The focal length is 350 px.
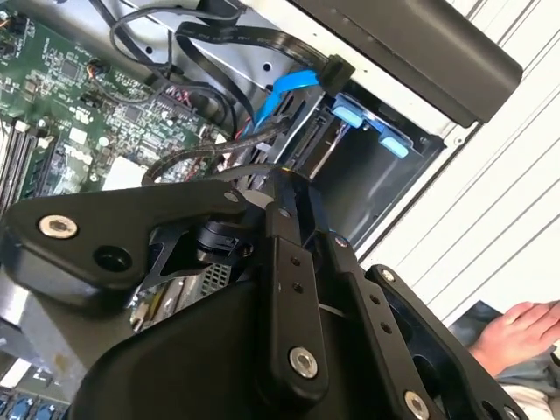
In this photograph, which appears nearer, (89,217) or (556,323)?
(89,217)

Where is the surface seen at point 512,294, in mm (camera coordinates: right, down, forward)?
(385, 142, 565)

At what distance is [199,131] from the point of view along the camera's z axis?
1.032ft

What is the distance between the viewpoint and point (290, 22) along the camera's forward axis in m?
0.147

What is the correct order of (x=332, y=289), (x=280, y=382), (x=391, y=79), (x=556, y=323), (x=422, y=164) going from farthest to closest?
(x=556, y=323)
(x=422, y=164)
(x=391, y=79)
(x=332, y=289)
(x=280, y=382)

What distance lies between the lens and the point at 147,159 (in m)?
0.329

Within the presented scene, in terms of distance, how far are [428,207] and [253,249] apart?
0.322m

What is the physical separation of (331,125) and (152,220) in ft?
0.418

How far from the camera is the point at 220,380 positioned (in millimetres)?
63

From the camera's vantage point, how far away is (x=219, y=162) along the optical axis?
28.9 centimetres

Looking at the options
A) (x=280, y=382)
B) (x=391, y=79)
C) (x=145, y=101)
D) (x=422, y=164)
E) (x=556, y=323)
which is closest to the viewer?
(x=280, y=382)

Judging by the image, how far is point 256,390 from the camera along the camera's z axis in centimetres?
6.4

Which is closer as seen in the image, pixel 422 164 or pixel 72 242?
pixel 72 242

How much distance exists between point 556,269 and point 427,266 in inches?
8.27

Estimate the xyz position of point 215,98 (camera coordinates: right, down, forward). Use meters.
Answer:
(-0.055, -0.095, 0.300)

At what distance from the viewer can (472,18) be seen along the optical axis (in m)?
0.295

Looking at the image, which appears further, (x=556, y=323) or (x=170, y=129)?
(x=556, y=323)

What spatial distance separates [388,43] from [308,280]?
11.6cm

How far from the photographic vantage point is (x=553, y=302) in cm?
59.1

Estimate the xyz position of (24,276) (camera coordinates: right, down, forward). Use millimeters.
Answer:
(-48, 13, 64)

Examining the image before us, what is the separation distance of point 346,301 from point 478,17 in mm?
315

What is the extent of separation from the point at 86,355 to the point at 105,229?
0.085ft

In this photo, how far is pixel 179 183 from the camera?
0.104 metres
